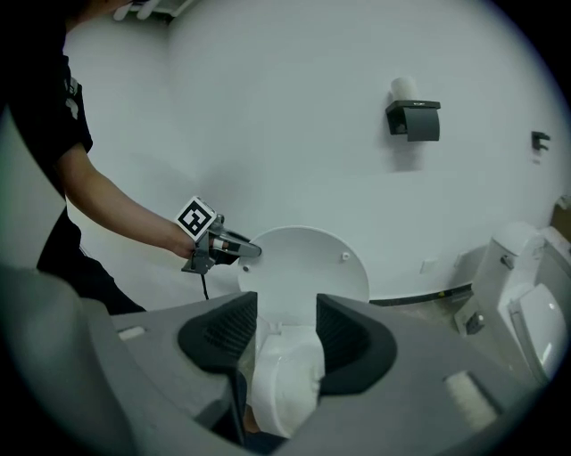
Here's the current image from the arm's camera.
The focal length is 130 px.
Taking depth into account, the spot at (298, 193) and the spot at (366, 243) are 409 mm apart.
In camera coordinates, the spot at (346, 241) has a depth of 633 mm.
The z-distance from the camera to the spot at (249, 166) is 616 mm.
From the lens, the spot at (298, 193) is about 604 mm away.
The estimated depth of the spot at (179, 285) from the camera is 608 mm.
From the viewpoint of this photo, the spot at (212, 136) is 589 mm away.
